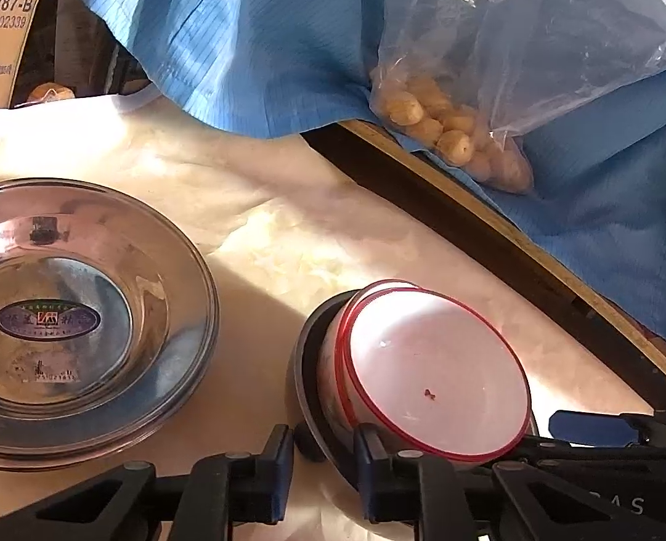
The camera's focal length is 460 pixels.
depth of the spot at pixel (63, 411)
Measure in millimetres. No need to be exact.
Answer:
Its depth is about 146 millimeters.
depth of the spot at pixel (54, 128)
Measure in millimetres. No need to be exact.
Answer:
Its depth is about 251 millimeters.
depth of the spot at pixel (570, 367)
Measure in millimetres. No need to be exact.
Answer:
Its depth is about 344 millimeters.
